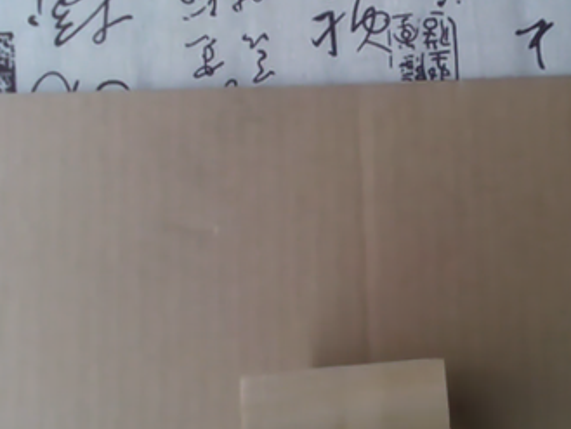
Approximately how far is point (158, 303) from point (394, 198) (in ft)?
0.335

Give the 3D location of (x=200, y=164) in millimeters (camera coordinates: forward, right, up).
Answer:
(322, -34, 20)

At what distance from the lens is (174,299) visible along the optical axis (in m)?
0.315

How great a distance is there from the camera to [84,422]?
0.313 meters

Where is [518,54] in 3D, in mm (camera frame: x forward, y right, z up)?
(317, 96, 66)

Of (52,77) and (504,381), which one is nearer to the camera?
(504,381)

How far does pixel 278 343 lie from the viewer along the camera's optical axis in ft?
1.010

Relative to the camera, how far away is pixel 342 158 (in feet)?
1.034

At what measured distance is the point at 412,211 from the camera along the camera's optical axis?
308mm

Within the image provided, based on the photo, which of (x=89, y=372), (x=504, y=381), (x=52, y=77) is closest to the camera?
(x=504, y=381)

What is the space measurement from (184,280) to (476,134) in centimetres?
13.0

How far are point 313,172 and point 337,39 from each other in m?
0.059

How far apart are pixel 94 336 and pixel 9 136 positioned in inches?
3.49

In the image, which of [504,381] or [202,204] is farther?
[202,204]

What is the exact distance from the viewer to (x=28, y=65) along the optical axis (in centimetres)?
34.2

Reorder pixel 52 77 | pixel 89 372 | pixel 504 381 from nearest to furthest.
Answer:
pixel 504 381 < pixel 89 372 < pixel 52 77

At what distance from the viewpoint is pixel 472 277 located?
30.1 centimetres

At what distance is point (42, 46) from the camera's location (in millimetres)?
342

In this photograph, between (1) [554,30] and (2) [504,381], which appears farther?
(1) [554,30]

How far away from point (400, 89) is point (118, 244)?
129 millimetres

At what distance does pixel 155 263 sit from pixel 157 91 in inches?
2.77

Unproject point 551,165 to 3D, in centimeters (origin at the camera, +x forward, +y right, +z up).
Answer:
(30.4, 10.5, 1.9)

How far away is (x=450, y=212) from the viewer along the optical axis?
0.306 meters
